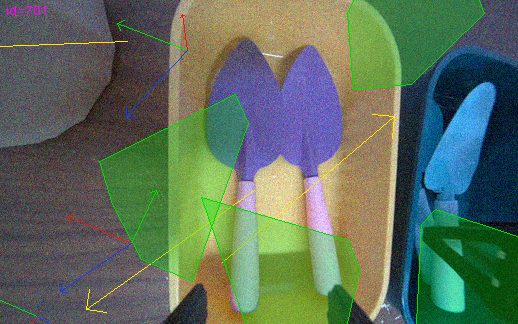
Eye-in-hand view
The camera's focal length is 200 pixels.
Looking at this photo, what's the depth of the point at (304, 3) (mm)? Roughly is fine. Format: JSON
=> {"estimate_mm": 142}
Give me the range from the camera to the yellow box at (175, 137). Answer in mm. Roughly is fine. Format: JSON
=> {"estimate_mm": 121}
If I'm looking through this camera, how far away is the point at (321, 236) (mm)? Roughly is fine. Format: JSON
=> {"estimate_mm": 181}
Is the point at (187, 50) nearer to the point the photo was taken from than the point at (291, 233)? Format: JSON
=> {"estimate": true}
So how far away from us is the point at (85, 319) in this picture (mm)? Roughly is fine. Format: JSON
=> {"estimate_mm": 174}
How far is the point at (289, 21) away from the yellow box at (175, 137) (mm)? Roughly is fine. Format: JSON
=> {"estimate_mm": 121}
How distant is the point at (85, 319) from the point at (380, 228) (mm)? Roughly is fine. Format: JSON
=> {"estimate_mm": 263}
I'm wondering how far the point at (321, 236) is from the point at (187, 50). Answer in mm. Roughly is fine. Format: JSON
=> {"estimate_mm": 175}
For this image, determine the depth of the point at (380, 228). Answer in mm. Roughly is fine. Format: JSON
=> {"estimate_mm": 156}
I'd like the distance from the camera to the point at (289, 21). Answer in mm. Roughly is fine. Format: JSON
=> {"estimate_mm": 158}
